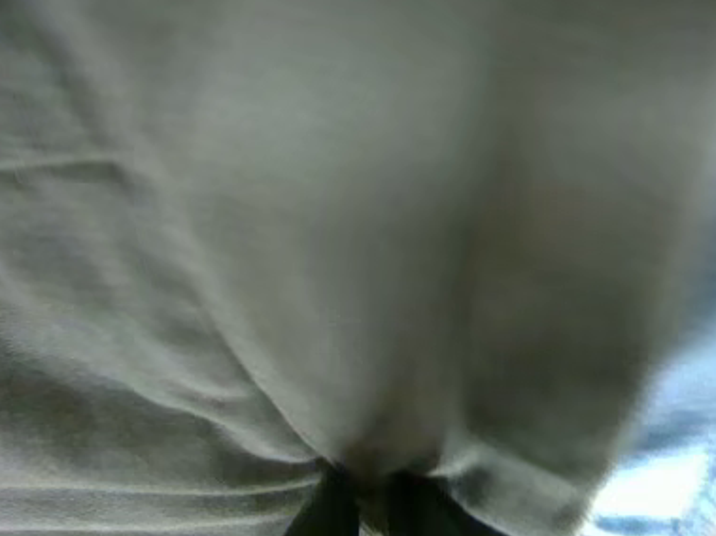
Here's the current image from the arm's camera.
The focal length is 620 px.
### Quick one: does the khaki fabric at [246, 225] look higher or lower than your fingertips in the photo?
higher

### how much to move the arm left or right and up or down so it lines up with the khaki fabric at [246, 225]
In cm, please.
left by 2; up by 4

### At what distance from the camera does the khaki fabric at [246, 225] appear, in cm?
9

